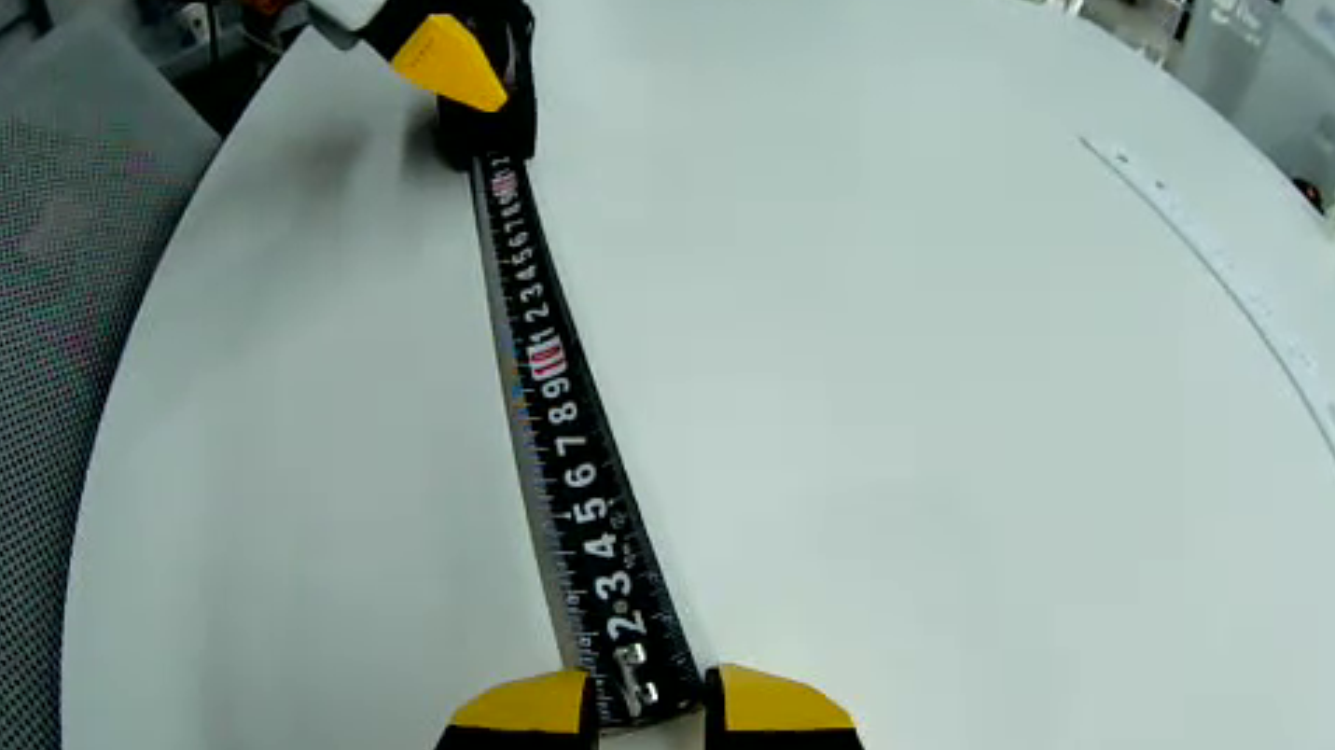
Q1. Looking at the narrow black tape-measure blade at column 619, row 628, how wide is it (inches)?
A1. 1.0

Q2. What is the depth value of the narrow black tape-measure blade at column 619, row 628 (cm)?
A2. 12.1

